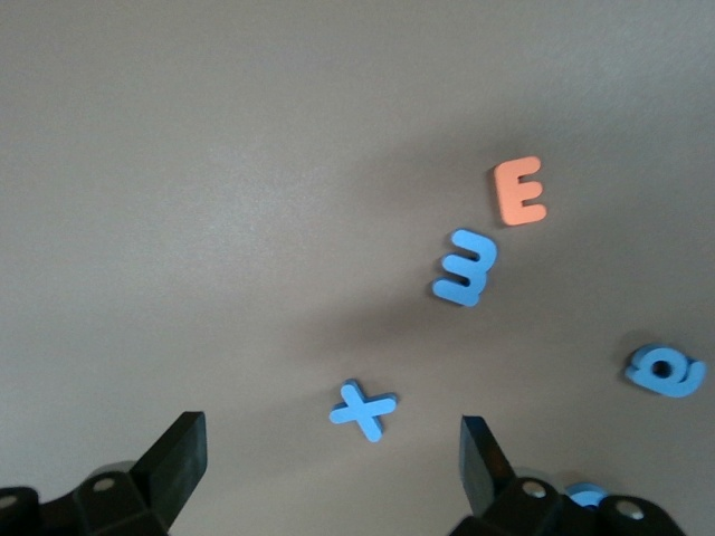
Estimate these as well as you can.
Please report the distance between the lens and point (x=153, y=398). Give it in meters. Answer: ~0.258 m
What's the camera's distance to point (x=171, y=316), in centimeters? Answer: ~24.8 cm
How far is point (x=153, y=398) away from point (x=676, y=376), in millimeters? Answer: ~293 mm
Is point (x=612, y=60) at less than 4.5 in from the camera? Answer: No
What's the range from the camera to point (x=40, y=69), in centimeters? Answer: ~22.7 cm
